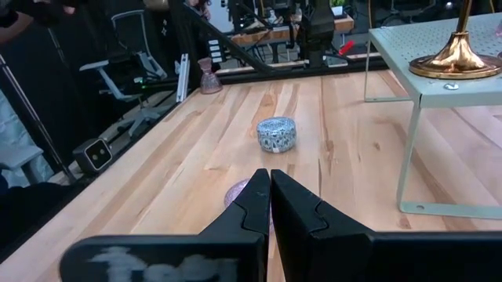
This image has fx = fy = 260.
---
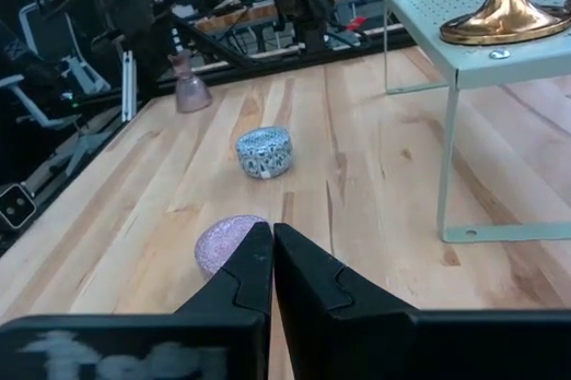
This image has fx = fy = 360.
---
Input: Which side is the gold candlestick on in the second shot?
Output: Right.
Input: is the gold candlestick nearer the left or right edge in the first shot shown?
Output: Right.
